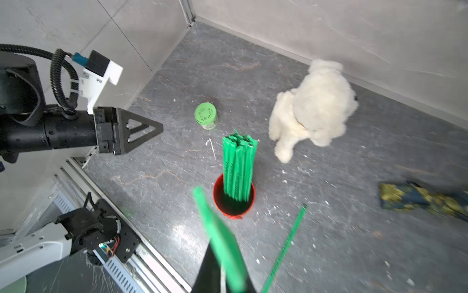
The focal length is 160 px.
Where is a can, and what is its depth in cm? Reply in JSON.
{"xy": [205, 111], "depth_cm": 50.0}
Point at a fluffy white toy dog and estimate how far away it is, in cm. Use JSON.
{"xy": [312, 109], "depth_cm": 30.0}
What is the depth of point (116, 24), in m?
0.525
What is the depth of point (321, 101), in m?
0.287
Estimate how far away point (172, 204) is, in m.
0.490
